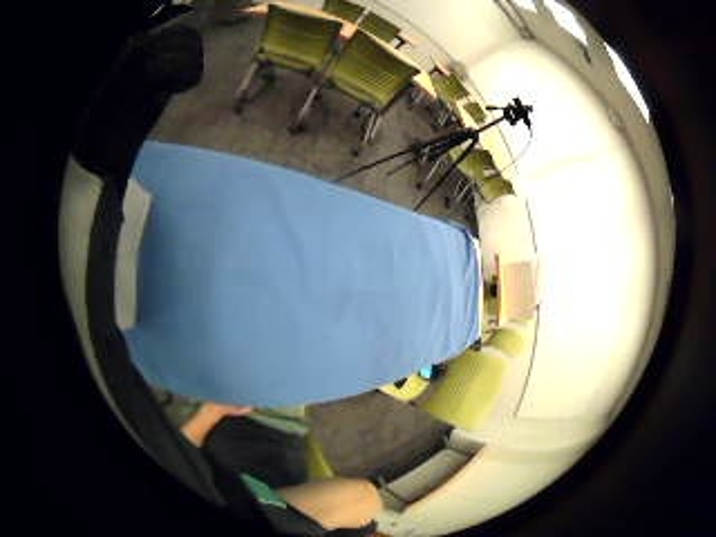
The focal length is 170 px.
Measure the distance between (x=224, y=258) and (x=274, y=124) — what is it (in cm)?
141.2

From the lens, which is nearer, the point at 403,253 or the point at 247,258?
the point at 247,258

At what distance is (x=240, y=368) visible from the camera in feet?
0.67

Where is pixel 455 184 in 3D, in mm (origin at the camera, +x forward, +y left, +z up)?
(2189, -1363, 1103)

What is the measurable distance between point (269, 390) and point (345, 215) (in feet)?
1.20

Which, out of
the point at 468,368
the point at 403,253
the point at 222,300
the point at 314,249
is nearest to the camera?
the point at 222,300

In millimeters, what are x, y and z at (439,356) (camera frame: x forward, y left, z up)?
(462, -243, -314)

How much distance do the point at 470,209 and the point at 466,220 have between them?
339mm

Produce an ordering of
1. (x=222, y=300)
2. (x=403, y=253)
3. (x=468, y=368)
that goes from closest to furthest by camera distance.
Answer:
(x=222, y=300), (x=403, y=253), (x=468, y=368)

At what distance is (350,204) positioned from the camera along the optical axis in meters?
0.35

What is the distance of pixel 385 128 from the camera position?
1.62m

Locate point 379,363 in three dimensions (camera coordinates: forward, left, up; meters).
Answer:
(0.343, -0.036, -0.238)

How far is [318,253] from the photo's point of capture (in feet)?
1.00

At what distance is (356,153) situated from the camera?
133.7 cm

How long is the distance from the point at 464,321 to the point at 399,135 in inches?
81.41

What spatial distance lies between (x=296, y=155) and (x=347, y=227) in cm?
111.6

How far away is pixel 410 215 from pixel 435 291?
0.23 metres

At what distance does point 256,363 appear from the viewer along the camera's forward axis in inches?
8.66

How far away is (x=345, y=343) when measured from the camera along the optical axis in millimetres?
309

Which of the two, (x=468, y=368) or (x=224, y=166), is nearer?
(x=224, y=166)

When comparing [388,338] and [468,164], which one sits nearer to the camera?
[388,338]

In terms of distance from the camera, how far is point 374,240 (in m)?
0.38

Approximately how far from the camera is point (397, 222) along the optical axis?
1.384 ft
